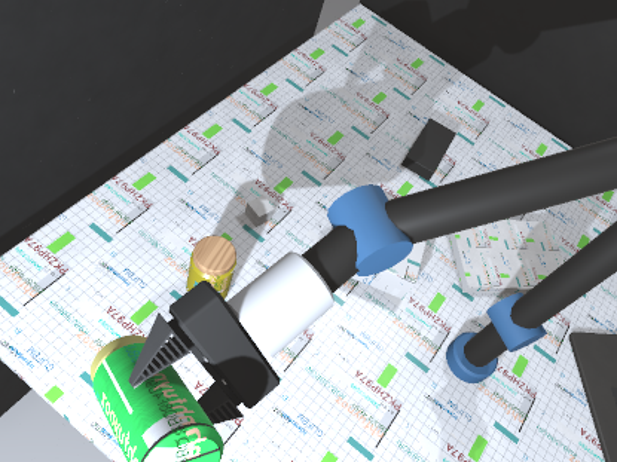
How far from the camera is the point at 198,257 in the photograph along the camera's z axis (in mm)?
828

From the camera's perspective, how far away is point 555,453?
921 mm

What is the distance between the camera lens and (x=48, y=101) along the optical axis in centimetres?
90.5

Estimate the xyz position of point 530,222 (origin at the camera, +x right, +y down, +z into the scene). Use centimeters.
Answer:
(43.4, -1.7, 114.7)

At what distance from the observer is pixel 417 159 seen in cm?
115.6

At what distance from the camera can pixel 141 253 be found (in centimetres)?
93.8

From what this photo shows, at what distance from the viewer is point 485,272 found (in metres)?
1.053

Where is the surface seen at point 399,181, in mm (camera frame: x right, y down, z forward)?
(178, -96, 1151)

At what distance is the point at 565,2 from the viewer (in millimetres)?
1173

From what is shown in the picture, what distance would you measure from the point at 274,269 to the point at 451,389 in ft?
1.773

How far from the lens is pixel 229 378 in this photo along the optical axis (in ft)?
1.659

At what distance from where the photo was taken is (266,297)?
49.7 centimetres

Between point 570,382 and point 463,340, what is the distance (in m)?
0.216

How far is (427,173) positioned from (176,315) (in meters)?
0.788

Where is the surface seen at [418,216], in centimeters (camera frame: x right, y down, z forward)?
(9.9, -1.3, 52.7)
